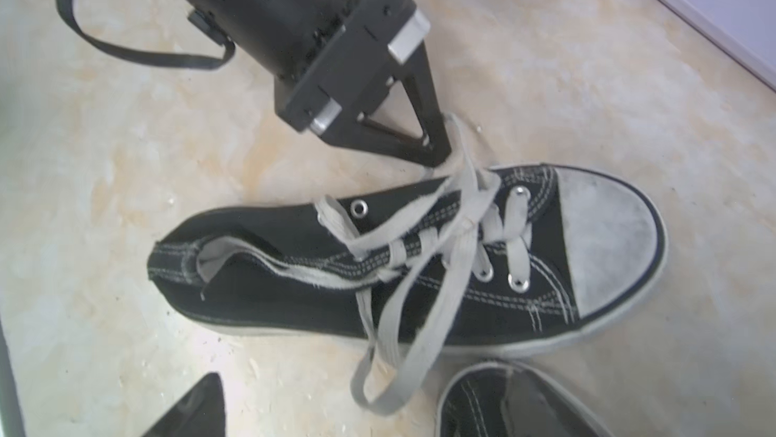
**Question:** Find the true width of the scuffed grey-white toe cap at pixel [614, 231].
A: 0.6 in B: 1.3 in C: 2.0 in D: 0.9 in
**Answer:** C

